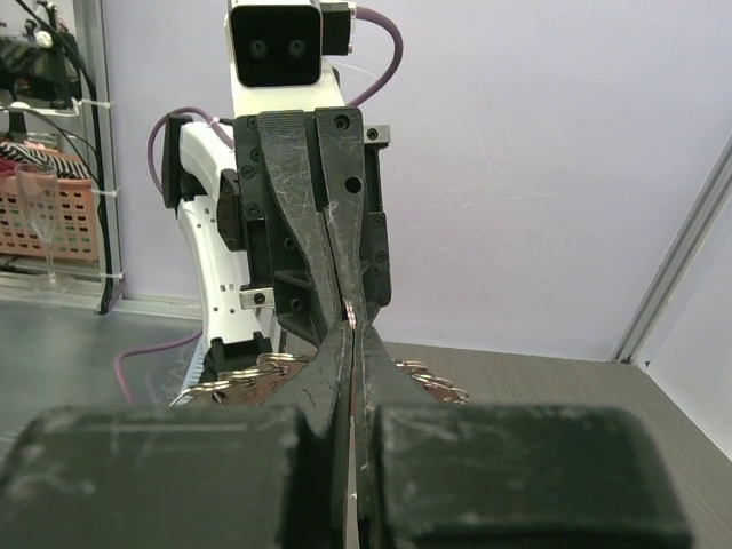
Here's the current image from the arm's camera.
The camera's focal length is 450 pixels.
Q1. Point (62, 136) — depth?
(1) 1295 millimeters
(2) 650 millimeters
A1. 2

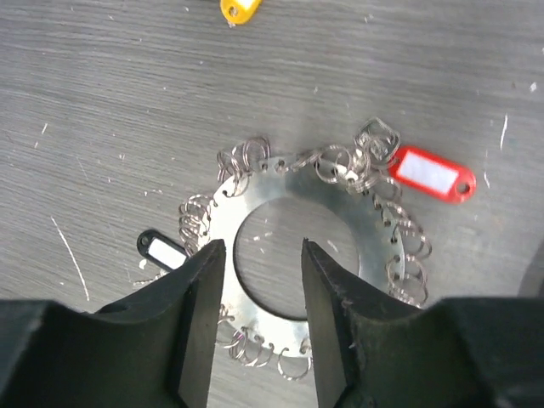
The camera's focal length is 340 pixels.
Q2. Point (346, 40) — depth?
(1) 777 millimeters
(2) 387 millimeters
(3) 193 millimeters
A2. 3

